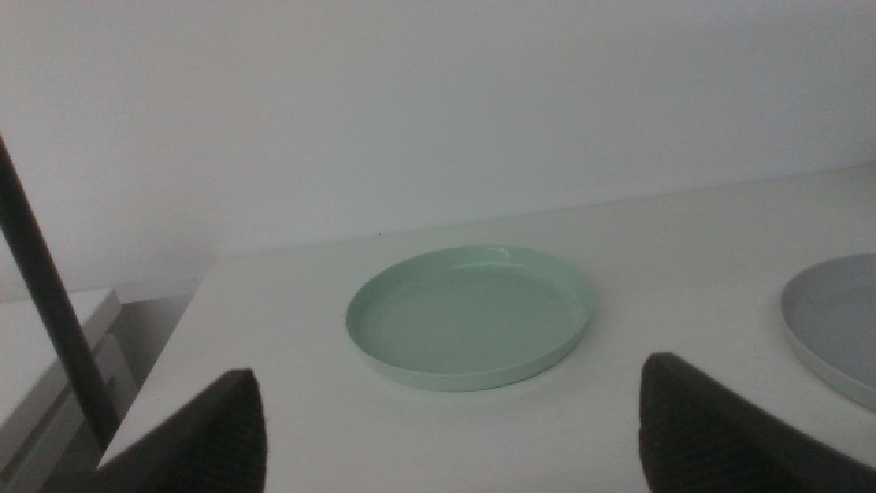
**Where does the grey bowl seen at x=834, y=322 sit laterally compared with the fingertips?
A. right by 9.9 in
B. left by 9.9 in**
A.

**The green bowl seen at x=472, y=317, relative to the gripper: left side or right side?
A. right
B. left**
A.

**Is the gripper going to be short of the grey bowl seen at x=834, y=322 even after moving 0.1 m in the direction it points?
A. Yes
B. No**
A.

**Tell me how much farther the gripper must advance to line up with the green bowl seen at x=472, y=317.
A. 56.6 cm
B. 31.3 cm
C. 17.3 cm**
B.

